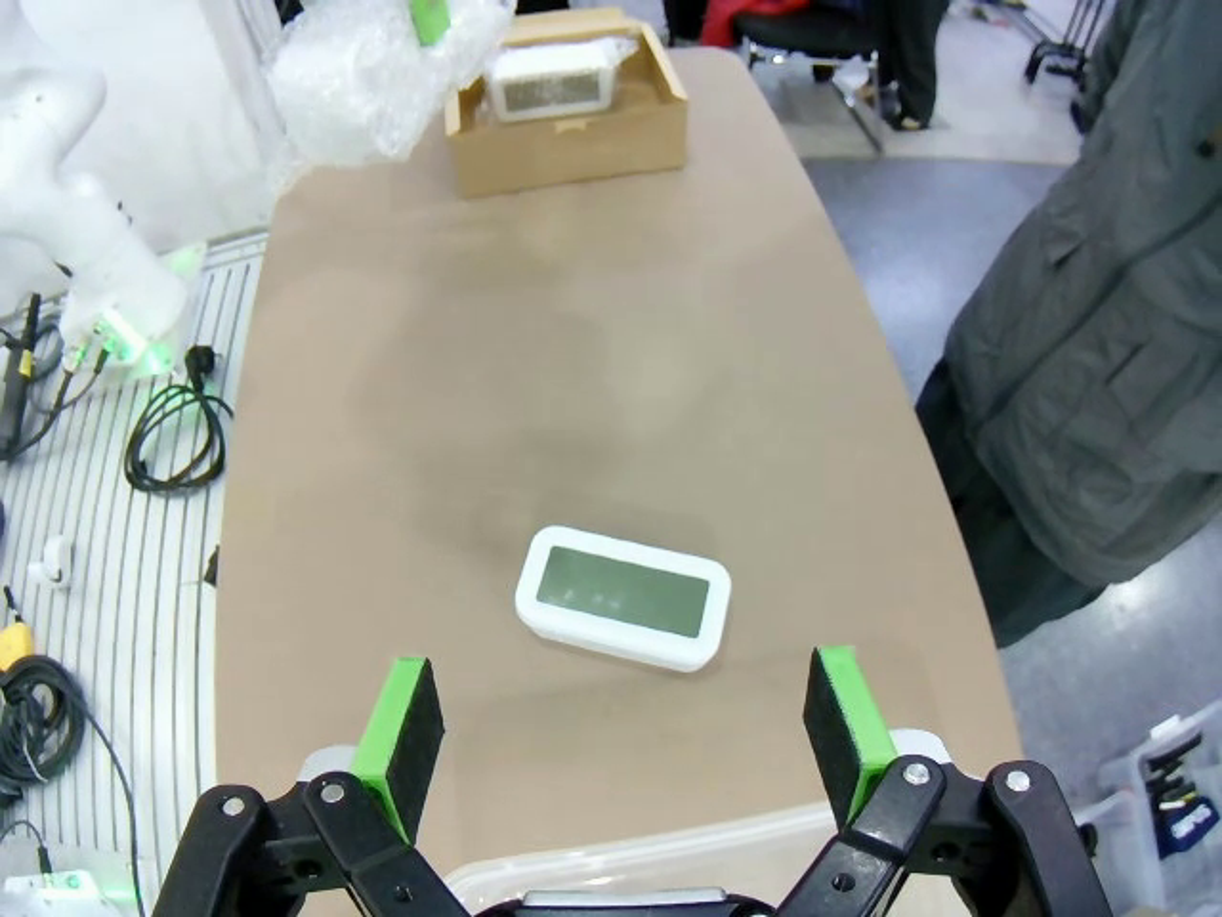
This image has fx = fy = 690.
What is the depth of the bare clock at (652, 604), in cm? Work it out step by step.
Physical span ≈ 13.6 cm
Opposite edges: (522, 575), (725, 621)
Span in the image = sqrt((725 - 522)^2 + (621 - 575)^2) = 208 px
Distance from the camera = focal length * physical span / span in the image = 690 * 13.6 / 208 = 45.1 cm
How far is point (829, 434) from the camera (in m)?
0.545
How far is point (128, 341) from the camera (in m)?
0.749
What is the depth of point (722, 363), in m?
0.580
